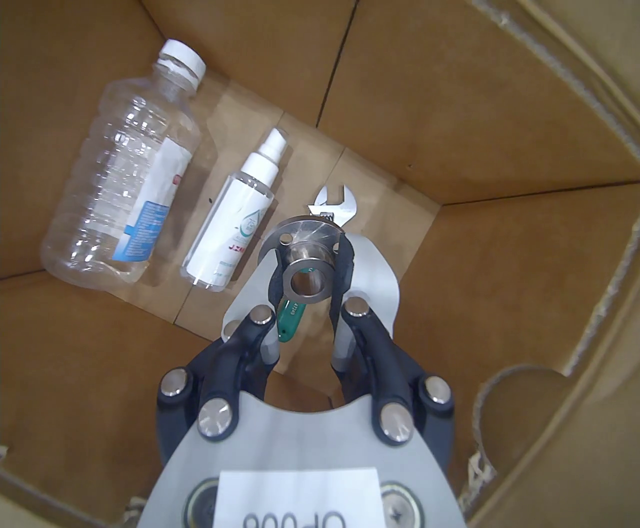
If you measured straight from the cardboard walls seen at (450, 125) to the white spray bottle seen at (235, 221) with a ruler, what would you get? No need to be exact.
0.15 metres.
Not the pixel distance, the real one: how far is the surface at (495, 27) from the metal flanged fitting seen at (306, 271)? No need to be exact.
0.12 metres.
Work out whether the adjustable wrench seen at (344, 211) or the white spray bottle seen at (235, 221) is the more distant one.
The adjustable wrench.
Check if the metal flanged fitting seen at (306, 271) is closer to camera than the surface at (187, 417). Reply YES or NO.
NO.
